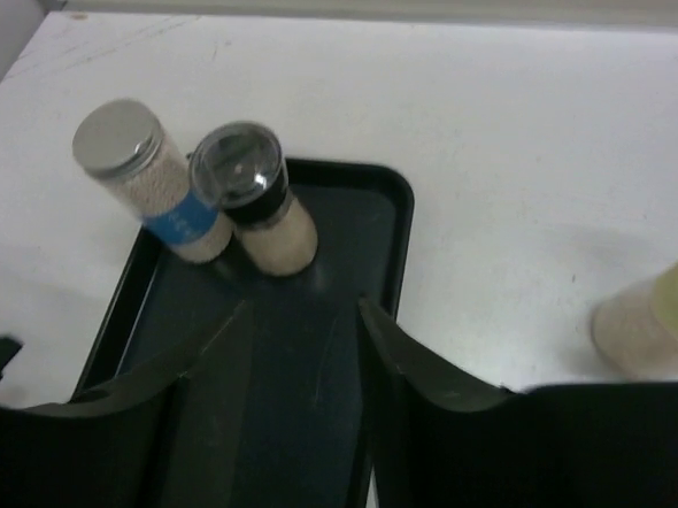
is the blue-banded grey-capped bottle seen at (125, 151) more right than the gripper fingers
no
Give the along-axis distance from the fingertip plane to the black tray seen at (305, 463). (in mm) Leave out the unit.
10
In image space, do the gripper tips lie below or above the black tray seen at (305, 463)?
above
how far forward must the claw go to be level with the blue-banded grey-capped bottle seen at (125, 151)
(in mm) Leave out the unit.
149
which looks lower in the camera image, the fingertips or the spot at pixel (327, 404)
the spot at pixel (327, 404)
